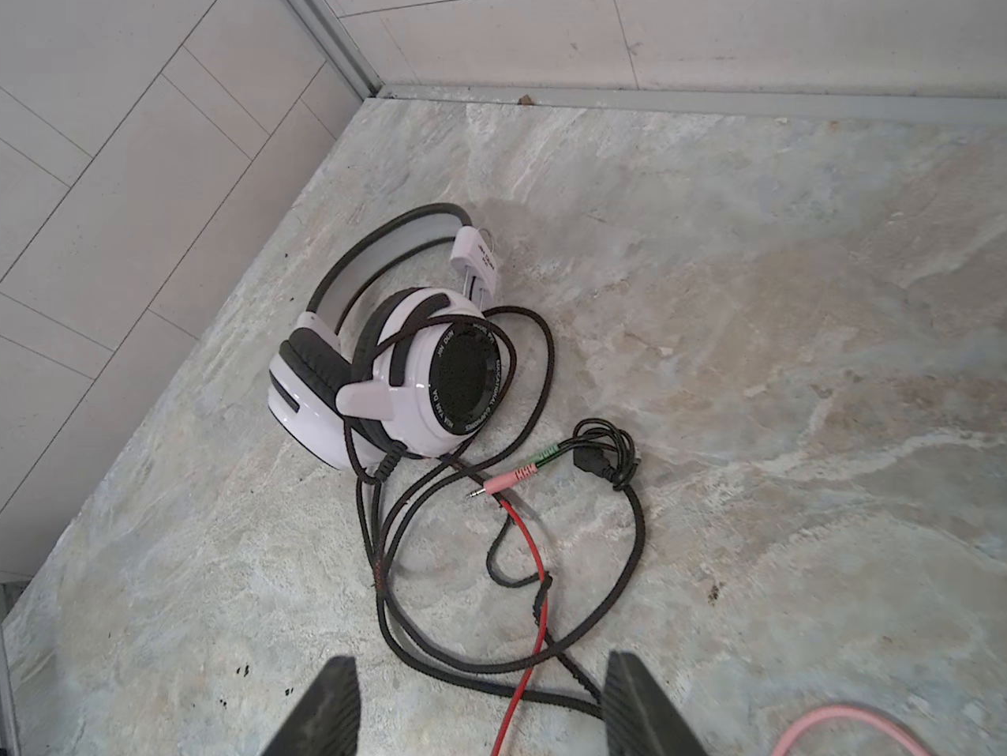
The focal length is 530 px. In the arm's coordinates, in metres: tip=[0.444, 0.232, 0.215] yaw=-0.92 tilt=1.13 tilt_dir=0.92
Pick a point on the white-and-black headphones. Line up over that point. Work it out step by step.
White-and-black headphones: at (398, 379)
Where the gripper would land: (688, 731)
Offset right in the image ≈ -0.106 m
Offset up in the image ≈ 0.156 m
Image right, in the arm's axes = (cos(yaw), sin(yaw)) = (cos(-0.92), sin(-0.92)) = (0.606, -0.796)
Image up, in the arm's axes = (-sin(yaw), cos(yaw)) = (0.796, 0.606)
Move = offset right · image right + offset up · image up = -0.106 · (0.606, -0.796) + 0.156 · (0.796, 0.606) = (0.060, 0.179) m
Target = tip + move = (0.444, 0.232) + (0.060, 0.179) = (0.504, 0.411) m
Length of the move = √(0.060² + 0.179²) = 0.189 m
Already lined up (within 0.02 m)? 0.189 ≥ 0.02, so no
